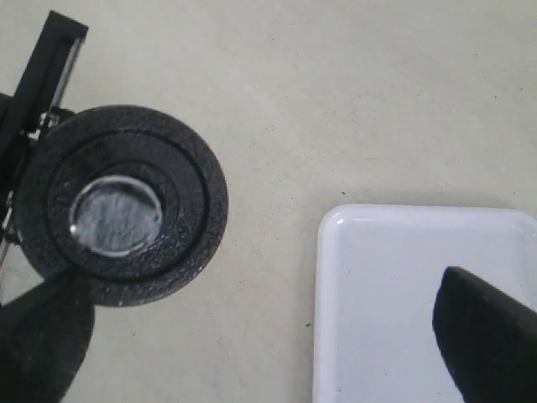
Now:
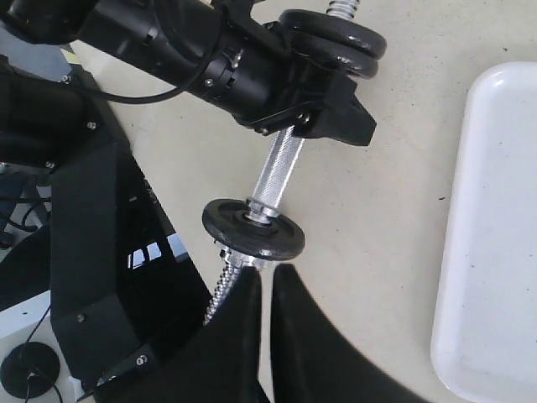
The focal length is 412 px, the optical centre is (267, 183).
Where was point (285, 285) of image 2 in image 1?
on the gripper
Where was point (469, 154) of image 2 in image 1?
[325, 282]
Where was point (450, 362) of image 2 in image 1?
out of view
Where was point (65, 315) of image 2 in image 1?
out of view
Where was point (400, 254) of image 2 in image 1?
[276, 386]
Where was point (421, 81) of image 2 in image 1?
[282, 218]
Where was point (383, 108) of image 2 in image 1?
[253, 243]
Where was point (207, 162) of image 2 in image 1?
hidden
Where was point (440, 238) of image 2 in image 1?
[310, 365]
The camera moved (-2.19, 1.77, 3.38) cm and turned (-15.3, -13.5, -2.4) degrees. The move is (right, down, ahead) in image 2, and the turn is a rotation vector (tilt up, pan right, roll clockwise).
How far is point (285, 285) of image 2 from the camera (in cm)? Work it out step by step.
Match in image 1: it moves with the camera, so can't triangulate
Depth by eye: about 10.2 cm
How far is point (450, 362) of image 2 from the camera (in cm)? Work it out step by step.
Match in image 1: out of view, so can't triangulate
Depth by eye: about 33.0 cm
